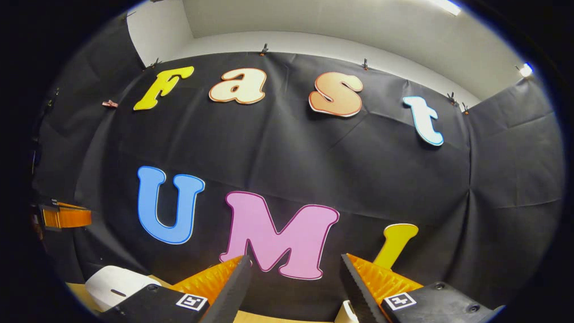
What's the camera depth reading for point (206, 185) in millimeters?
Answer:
546
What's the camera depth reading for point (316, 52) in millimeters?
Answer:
881
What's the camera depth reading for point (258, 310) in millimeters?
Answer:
485
